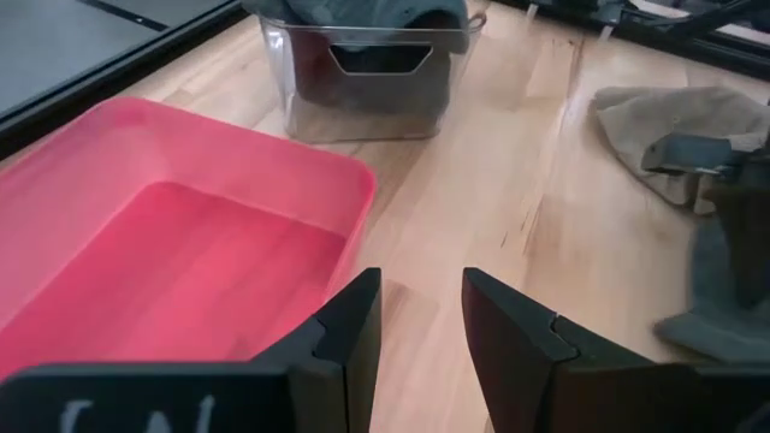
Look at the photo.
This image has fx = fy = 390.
If I want the fingers aimed exactly at the cloth seen at (643, 113), how do I shift them without going forward?
=> Right: 9.0 inches, up: 1.0 inches
Please estimate how far the cloth seen at (643, 113) lies ahead of the gripper tips along its pointing axis.
=> 11.1 inches
